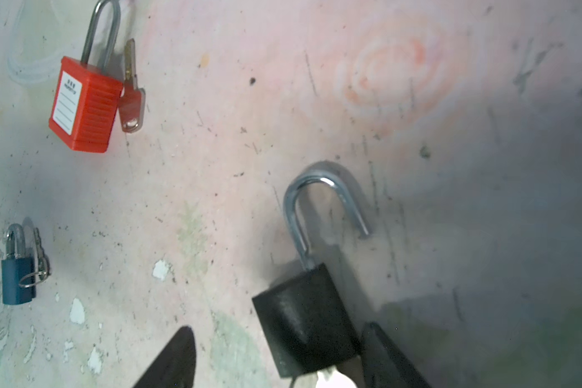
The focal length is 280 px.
The gripper lines up with the key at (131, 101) by moving to the left.
In order to be centred horizontally, the red padlock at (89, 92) would have to be shifted to the right.
